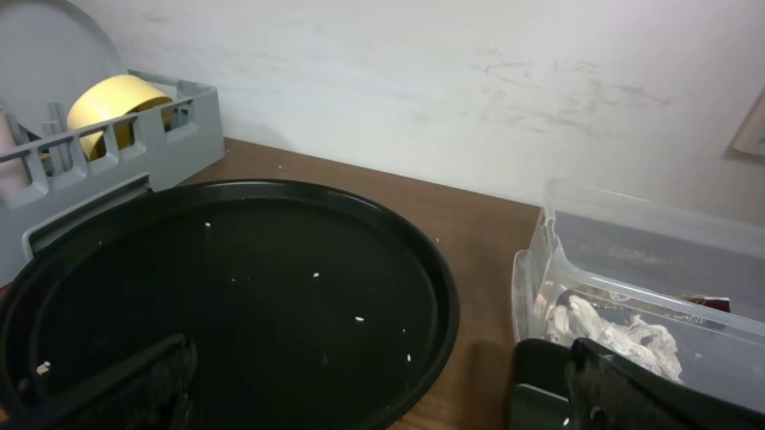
How far are the fingers' ends from the black tray at (275, 268)?
Answer: 30.7cm
